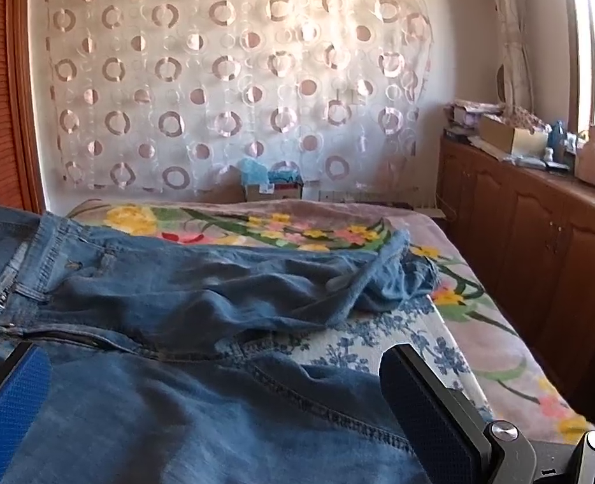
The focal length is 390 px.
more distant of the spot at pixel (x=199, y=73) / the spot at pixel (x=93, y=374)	the spot at pixel (x=199, y=73)
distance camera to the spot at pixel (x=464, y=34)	1.9 m
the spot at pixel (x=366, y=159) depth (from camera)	2.1 m
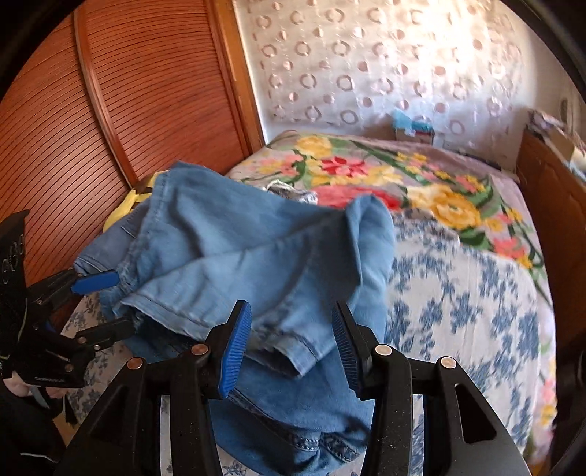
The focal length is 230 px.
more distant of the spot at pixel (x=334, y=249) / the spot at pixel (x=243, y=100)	the spot at pixel (x=243, y=100)
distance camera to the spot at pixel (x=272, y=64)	1.5 m
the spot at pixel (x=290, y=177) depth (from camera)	0.9 m
